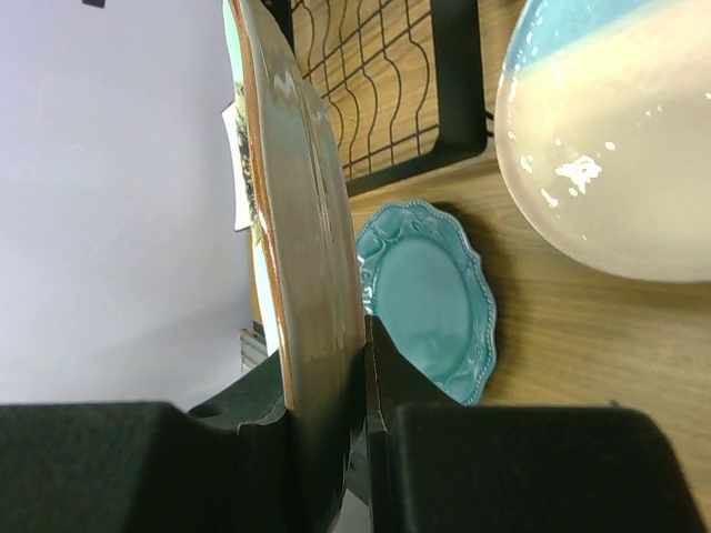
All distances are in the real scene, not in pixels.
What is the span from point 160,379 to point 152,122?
450mm

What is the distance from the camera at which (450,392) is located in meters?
0.371

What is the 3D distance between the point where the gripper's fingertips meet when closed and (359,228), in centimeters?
35.4

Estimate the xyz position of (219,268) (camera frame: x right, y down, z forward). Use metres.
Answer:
(-0.262, -0.002, 0.820)

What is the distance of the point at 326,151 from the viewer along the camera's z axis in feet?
0.346

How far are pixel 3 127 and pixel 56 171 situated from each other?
0.275 ft

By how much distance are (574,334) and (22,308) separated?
754mm

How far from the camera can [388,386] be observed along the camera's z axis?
0.085 metres

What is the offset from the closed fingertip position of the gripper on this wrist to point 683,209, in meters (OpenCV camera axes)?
(0.171, -0.050, 0.070)

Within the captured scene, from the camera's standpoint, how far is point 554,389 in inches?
12.14

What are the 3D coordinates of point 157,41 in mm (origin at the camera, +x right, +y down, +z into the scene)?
(-341, -385, 730)

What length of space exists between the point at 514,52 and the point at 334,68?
0.246 meters

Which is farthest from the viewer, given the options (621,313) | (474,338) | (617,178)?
(474,338)

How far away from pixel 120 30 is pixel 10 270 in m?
0.416

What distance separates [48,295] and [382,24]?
63.6 centimetres

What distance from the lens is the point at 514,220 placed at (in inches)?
12.77

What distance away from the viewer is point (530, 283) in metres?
0.318

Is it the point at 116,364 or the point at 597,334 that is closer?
the point at 597,334

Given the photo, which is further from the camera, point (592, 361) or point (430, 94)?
point (430, 94)

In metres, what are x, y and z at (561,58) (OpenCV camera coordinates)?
(0.125, -0.130, 0.266)

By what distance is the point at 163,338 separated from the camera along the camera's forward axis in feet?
2.549

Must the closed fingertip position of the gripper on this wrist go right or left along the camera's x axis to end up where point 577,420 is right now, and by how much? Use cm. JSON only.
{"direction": "right", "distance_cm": 2.2}

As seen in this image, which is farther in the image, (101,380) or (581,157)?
(101,380)

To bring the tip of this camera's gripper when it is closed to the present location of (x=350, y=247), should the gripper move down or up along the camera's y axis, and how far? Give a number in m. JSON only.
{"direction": "up", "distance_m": 0.025}

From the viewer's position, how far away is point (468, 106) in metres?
0.307

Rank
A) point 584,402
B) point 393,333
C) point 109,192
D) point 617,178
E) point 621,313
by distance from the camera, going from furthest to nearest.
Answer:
point 109,192 → point 393,333 → point 584,402 → point 621,313 → point 617,178

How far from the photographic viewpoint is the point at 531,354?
1.056 ft
